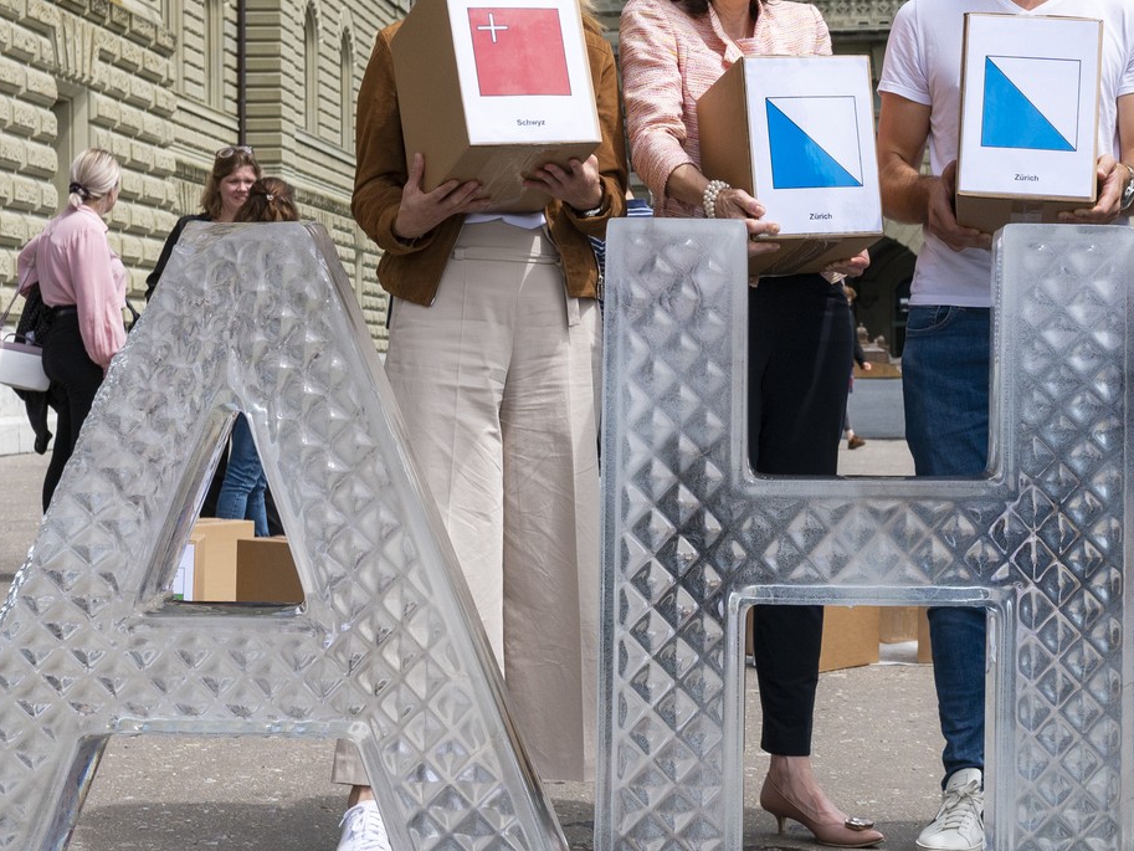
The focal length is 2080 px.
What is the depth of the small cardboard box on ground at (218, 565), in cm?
666.0
